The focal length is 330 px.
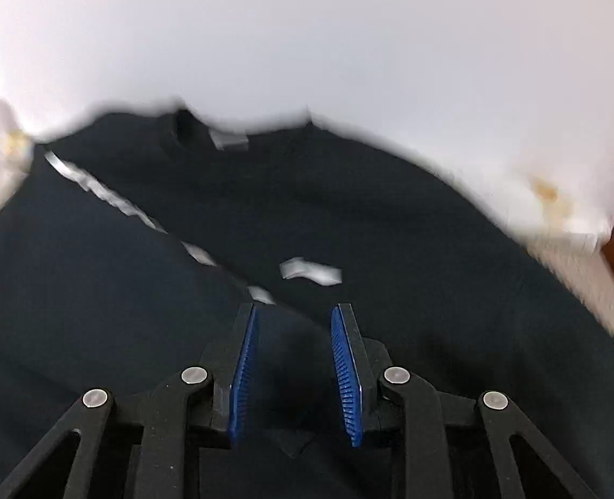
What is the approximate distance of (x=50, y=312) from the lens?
177mm

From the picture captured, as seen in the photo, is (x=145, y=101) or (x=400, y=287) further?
(x=145, y=101)

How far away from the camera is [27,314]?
0.173 meters

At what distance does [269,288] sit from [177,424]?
145mm

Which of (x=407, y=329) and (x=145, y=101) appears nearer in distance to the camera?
(x=407, y=329)

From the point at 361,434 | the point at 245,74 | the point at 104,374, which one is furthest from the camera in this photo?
the point at 245,74

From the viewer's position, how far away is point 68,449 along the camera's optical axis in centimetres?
5.2

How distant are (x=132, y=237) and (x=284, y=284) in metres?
0.119

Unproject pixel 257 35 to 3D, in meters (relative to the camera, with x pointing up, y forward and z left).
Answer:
(0.213, 0.281, 0.048)

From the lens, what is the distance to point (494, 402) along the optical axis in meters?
0.071

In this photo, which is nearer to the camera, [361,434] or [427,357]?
[361,434]

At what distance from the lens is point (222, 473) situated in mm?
123

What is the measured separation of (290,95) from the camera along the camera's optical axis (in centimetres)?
32.1

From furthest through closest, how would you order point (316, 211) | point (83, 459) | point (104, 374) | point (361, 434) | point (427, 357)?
point (316, 211) → point (427, 357) → point (104, 374) → point (361, 434) → point (83, 459)

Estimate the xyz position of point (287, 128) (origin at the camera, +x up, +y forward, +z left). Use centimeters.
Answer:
(11.3, 29.9, 1.8)

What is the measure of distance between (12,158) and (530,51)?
669 mm

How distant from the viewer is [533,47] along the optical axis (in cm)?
23.5

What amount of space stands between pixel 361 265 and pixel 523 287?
0.414ft

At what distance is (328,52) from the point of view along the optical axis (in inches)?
11.22

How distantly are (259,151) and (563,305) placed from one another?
28.3 centimetres

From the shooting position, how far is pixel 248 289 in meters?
0.202

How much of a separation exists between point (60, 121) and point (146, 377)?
43.1 centimetres

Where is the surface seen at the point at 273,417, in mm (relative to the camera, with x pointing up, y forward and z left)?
(-84, 150, 16)
